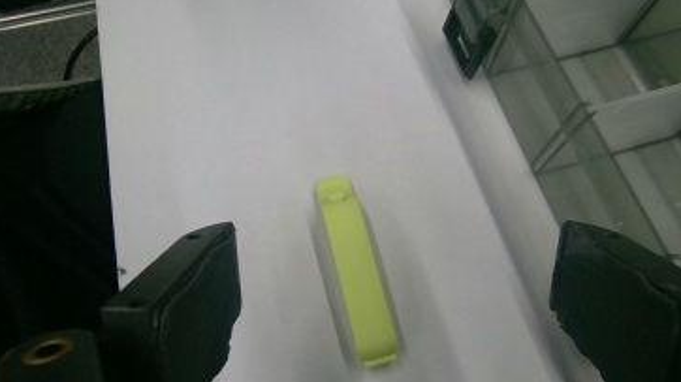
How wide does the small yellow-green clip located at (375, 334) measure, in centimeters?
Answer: 1.4 centimeters
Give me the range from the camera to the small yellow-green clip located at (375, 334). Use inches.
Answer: 5.1 inches
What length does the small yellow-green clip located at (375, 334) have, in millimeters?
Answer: 67 millimeters
